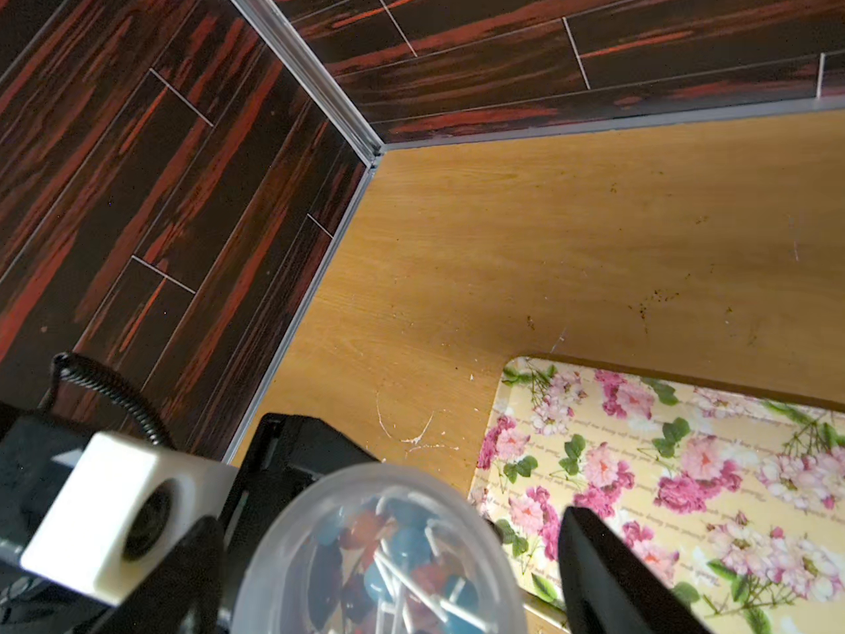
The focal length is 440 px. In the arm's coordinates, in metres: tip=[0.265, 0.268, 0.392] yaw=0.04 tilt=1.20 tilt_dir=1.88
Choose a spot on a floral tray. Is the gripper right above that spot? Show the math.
Floral tray: at (735, 486)
Spot straight below the gripper: (662, 622)
Error right in the picture ≈ 0.079 m
Error up in the picture ≈ 0.081 m
Picture right, in the arm's axes = (cos(yaw), sin(yaw)) = (cos(0.04), sin(0.04)) = (0.999, 0.040)
Picture up, in the arm's axes = (-sin(yaw), cos(yaw)) = (-0.040, 0.999)
Move = error right × picture right + error up × picture up = 0.079 × (0.999, 0.040) + 0.081 × (-0.040, 0.999) = (0.076, 0.084) m
New position = tip + move = (0.265, 0.268) + (0.076, 0.084) = (0.341, 0.352) m
Distance to move = √(0.076² + 0.084²) = 0.113 m
Lined up (within 0.02 m)? 0.113 ≥ 0.02, so no
